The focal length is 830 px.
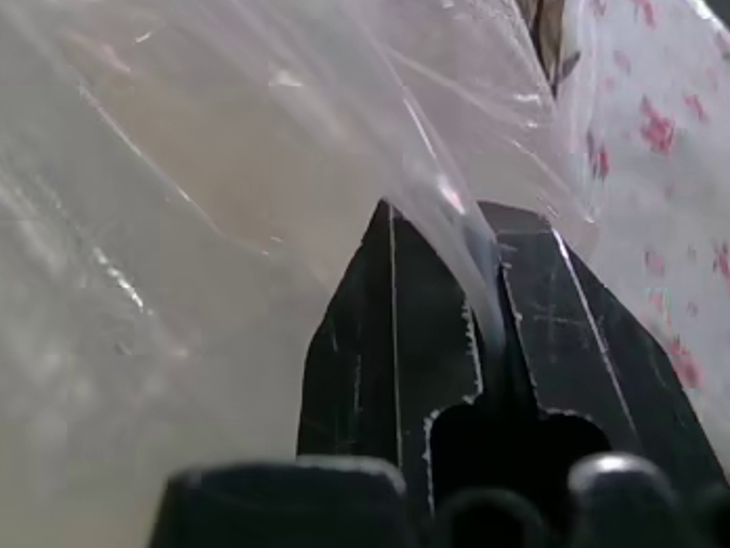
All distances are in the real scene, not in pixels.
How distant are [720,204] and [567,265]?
0.958 ft

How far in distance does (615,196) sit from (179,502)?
0.834ft

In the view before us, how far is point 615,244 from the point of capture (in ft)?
0.899

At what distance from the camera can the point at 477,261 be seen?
0.254 feet

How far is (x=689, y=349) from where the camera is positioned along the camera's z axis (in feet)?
0.890

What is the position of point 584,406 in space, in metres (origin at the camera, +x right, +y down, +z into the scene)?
(0.017, 0.010, 0.066)

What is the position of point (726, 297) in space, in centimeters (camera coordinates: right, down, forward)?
(13.3, 0.8, 30.1)

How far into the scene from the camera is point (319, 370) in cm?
7.2

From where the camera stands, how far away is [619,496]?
6.0cm

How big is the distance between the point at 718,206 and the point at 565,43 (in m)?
0.093

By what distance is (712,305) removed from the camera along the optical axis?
11.45 inches

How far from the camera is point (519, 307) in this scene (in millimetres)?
73

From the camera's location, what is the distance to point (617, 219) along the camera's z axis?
28.5 cm

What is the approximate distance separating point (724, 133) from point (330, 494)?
376 millimetres

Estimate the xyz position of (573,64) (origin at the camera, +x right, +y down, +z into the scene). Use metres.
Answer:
(0.085, -0.085, 0.326)

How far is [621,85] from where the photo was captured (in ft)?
1.122
